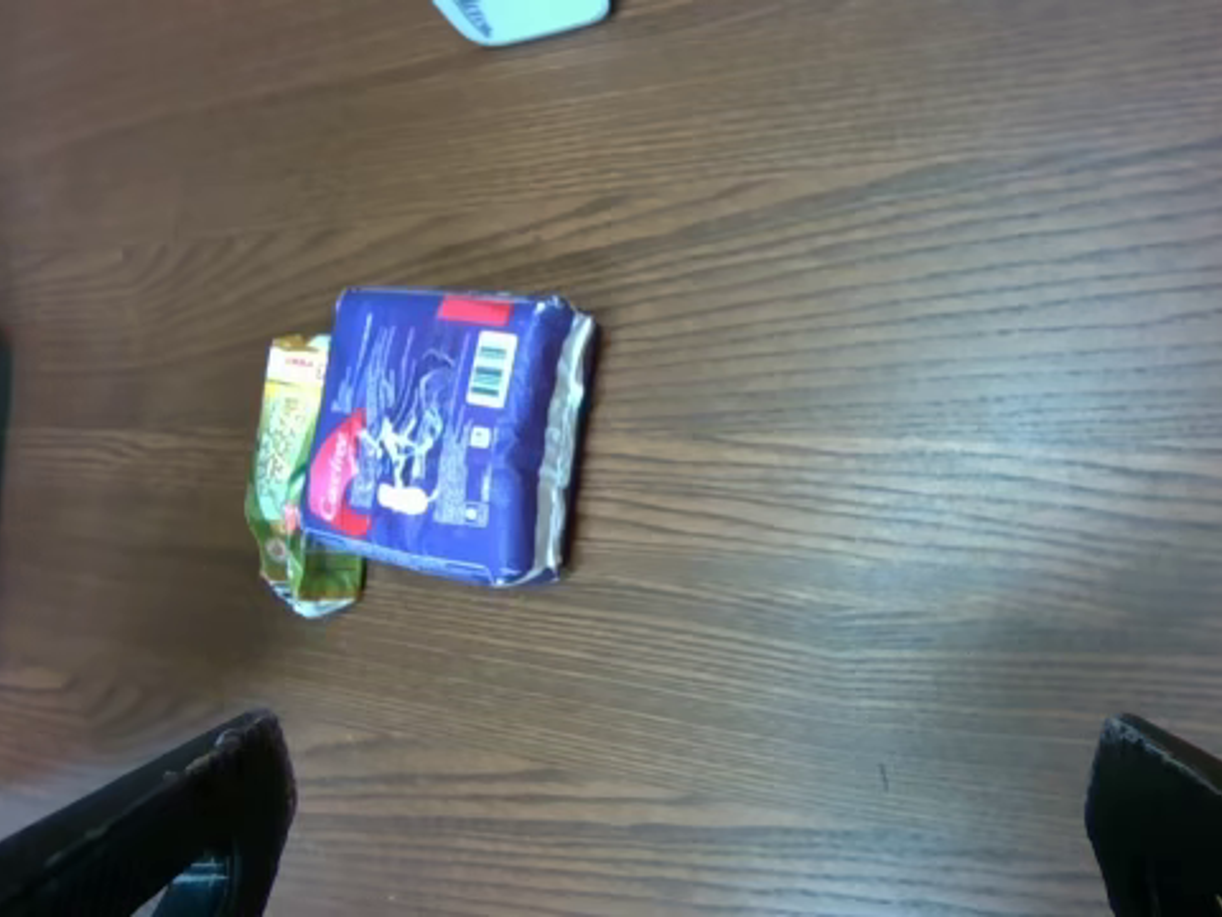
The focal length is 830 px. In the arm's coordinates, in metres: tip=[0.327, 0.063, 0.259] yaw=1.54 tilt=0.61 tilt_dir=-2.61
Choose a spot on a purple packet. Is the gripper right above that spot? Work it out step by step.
Purple packet: at (446, 434)
Going straight down, the gripper lands at: (912, 587)
Error right in the picture ≈ -0.195 m
Error up in the picture ≈ 0.064 m
Picture right, in the arm's axes = (cos(yaw), sin(yaw)) = (cos(1.54), sin(1.54)) = (0.031, 1.000)
Picture up, in the arm's axes = (-sin(yaw), cos(yaw)) = (-1.000, 0.031)
Move = error right × picture right + error up × picture up = -0.195 × (0.031, 1.000) + 0.064 × (-1.000, 0.031) = (-0.070, -0.193) m
New position = tip + move = (0.327, 0.063) + (-0.070, -0.193) = (0.257, -0.130) m
Distance to move = √((-0.070)² + (-0.193)²) = 0.205 m
Lined up (within 0.02 m)? 0.205 ≥ 0.02, so no
